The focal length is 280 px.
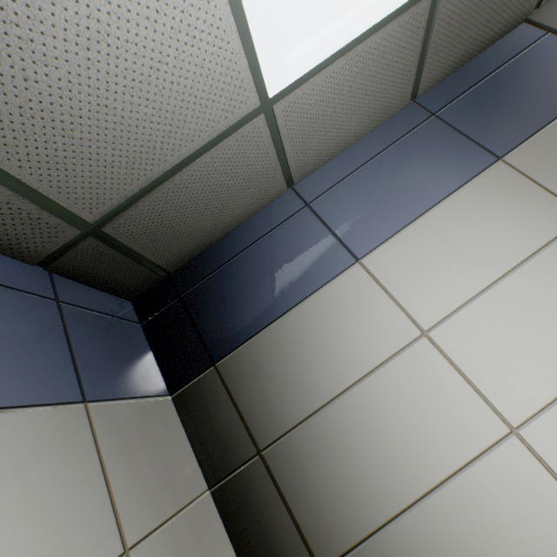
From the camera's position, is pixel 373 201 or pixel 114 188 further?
pixel 373 201

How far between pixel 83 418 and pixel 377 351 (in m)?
1.27

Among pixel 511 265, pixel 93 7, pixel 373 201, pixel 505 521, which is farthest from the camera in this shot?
pixel 373 201

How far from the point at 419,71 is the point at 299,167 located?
92 cm

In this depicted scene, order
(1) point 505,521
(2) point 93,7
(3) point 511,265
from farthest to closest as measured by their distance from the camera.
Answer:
(3) point 511,265 > (1) point 505,521 > (2) point 93,7

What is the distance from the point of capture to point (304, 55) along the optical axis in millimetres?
1217

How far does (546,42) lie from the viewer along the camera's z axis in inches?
70.3

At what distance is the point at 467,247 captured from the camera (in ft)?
4.81

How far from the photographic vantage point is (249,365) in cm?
152

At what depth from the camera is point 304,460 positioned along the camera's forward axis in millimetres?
1309

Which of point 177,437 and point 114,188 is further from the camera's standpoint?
point 177,437

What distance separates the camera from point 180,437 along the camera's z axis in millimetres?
1420

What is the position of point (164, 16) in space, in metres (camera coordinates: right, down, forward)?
(-0.36, -0.82, 0.88)

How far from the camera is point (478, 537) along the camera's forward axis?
1087 millimetres

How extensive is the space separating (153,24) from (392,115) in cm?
154

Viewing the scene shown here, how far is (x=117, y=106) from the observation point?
3.23 feet

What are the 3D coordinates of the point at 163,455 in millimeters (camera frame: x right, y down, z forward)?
(-513, 787, 1238)

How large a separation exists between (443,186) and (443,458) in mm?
1390

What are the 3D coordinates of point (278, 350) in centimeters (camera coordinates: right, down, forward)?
(0, 39, 151)

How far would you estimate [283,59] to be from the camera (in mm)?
1182

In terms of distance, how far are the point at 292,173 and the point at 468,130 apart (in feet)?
3.60

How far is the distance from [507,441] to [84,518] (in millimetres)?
1564

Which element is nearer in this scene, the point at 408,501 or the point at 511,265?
the point at 408,501
